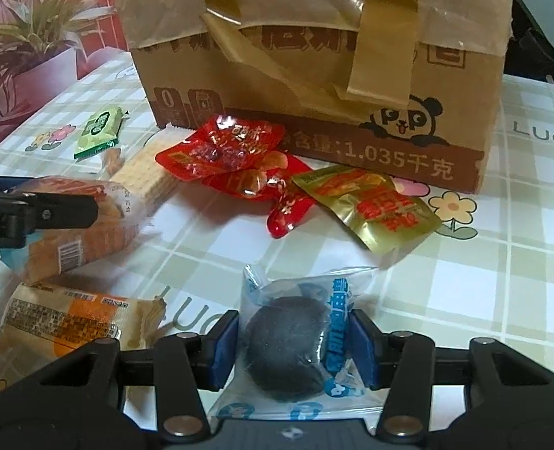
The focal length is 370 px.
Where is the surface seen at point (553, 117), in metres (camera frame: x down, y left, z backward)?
(-0.103, -0.260, -0.273)

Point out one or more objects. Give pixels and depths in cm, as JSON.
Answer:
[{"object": "potted plant", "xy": [34, 32], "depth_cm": 54.3}]

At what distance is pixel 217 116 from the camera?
0.27 meters

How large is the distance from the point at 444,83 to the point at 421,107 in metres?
0.02

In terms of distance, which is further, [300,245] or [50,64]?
[50,64]

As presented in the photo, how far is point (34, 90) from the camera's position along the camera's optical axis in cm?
60.7

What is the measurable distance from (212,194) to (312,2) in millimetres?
148

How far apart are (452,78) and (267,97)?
12.8 cm

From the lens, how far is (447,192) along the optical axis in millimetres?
228

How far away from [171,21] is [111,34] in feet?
1.69

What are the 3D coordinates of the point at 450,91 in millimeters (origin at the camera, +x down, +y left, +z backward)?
(-73, -94, -180)

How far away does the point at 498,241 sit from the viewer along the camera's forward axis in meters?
0.19

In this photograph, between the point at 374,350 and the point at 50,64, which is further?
the point at 50,64

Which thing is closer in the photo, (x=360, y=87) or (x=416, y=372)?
(x=416, y=372)

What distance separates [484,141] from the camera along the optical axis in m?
0.19

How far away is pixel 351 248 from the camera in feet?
0.69

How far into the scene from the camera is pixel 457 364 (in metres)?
0.08

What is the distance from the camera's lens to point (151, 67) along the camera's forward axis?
0.29 metres
